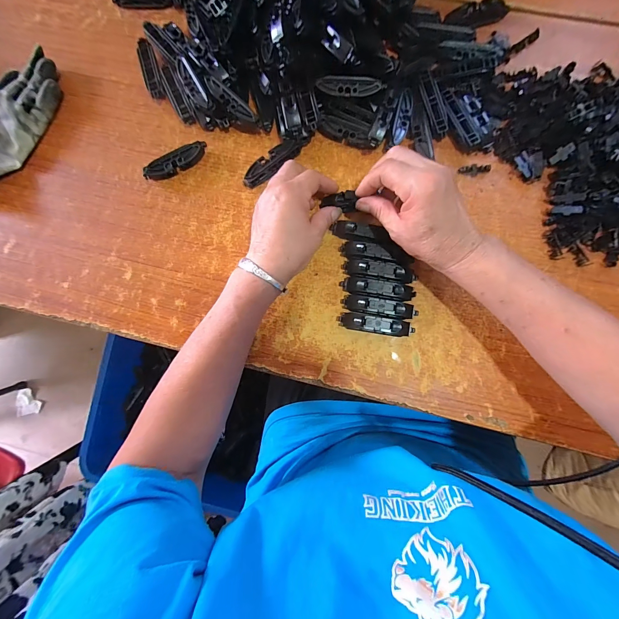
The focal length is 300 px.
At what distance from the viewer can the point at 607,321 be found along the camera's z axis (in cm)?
23.7

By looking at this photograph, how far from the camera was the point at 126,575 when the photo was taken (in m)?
0.171

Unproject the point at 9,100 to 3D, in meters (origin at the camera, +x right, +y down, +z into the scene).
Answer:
(-0.369, -0.257, 0.370)

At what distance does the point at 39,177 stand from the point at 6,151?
44 millimetres

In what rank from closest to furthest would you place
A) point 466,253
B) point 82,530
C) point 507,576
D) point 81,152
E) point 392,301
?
1. point 507,576
2. point 82,530
3. point 466,253
4. point 392,301
5. point 81,152

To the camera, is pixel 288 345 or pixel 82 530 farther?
pixel 288 345

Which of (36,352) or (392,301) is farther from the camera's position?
(36,352)

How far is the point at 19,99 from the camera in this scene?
0.372m

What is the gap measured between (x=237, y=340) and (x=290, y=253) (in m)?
0.098

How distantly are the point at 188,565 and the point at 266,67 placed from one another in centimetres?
45.4

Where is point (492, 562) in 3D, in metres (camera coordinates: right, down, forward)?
(0.119, 0.165, 0.196)

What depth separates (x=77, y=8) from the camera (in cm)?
40.8

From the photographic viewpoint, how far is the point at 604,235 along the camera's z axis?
1.076 ft

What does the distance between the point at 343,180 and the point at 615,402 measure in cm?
32.6

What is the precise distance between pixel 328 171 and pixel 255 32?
168 mm

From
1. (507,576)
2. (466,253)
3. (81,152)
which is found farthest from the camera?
(81,152)

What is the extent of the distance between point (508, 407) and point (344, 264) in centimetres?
23.8

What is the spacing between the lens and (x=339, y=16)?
1.057ft

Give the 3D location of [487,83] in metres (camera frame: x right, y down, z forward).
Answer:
(0.209, -0.266, 0.353)

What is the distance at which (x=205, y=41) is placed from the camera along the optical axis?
1.155ft

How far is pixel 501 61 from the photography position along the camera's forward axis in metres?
0.362

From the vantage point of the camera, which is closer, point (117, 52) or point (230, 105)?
point (230, 105)

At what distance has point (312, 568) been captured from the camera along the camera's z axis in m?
0.206
